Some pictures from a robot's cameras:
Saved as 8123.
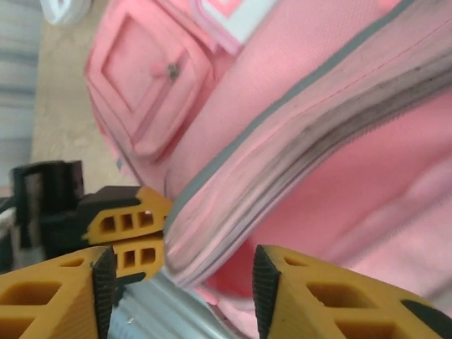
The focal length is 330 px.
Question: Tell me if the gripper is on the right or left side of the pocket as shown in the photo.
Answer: Right.

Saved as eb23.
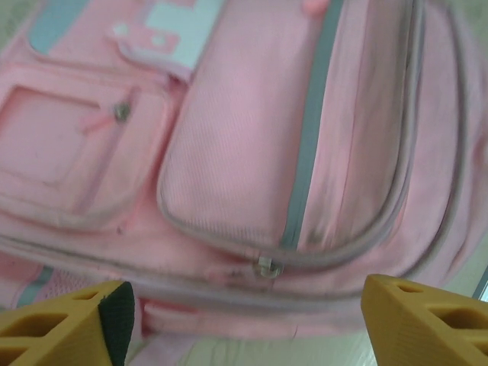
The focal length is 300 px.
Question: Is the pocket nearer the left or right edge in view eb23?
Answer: Left.

